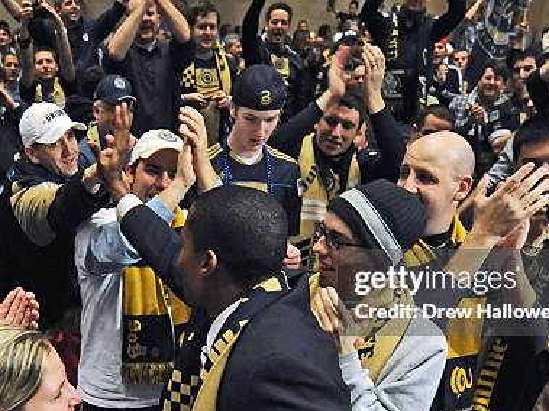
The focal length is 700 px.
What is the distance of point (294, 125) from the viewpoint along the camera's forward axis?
353 cm

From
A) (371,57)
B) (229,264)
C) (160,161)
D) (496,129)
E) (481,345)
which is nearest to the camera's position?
(229,264)

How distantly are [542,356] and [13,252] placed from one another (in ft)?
5.88

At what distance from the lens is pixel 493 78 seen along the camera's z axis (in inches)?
214

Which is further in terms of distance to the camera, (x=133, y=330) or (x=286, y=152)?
(x=286, y=152)

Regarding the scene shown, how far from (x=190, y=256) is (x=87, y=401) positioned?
115 cm

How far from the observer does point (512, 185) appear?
180 cm

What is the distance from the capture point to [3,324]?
166 centimetres

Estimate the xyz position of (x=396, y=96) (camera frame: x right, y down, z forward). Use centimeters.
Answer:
(91, -81, 525)

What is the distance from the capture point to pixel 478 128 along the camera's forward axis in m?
5.06

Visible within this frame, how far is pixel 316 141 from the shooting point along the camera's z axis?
11.4ft

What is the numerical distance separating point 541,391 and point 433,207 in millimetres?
688

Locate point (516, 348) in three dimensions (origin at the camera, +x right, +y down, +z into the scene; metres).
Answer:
(0.74, 0.43, 2.17)

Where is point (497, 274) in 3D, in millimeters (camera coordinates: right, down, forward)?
(628, 193, 2002)

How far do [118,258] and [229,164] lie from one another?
3.39 feet

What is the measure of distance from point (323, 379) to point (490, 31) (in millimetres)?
4196

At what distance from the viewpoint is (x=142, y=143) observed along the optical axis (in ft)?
8.34

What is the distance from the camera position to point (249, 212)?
5.20 feet

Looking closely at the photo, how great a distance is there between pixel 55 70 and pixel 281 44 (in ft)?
7.75

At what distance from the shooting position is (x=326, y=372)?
4.57 ft

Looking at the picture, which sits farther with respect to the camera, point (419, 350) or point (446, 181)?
point (446, 181)

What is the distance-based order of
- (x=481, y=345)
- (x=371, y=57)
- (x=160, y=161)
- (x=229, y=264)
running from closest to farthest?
(x=229, y=264) < (x=481, y=345) < (x=160, y=161) < (x=371, y=57)

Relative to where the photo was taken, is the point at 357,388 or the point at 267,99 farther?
the point at 267,99
